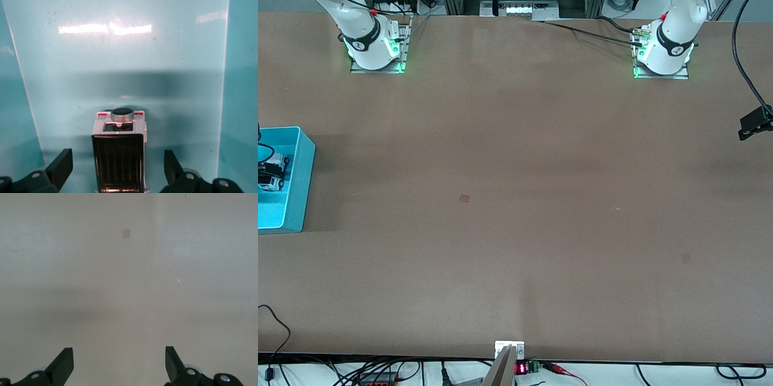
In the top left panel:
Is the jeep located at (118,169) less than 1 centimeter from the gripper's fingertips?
no
